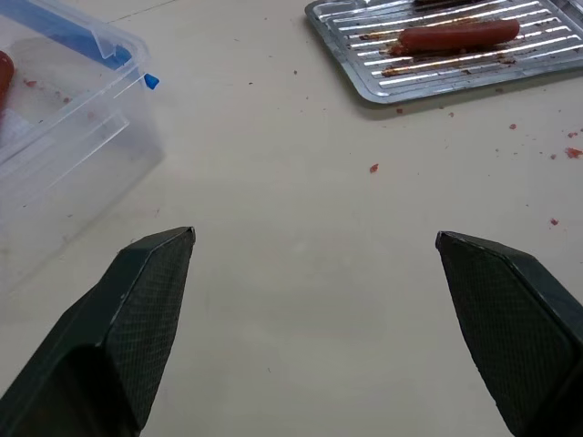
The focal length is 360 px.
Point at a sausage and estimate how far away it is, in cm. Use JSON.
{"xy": [450, 36], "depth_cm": 27.8}
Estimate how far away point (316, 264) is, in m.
0.188
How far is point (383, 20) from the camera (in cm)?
30.6
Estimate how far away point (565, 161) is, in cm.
22.6
